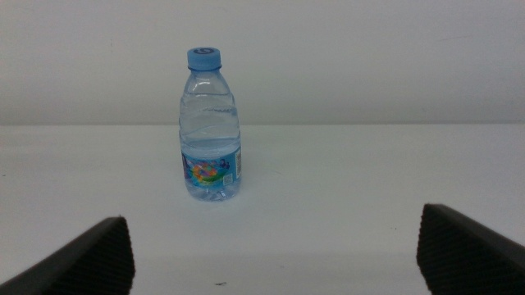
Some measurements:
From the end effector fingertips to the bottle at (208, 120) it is 25.7 cm.
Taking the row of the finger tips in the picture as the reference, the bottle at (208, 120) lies above it.
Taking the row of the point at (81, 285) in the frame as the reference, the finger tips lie above it.
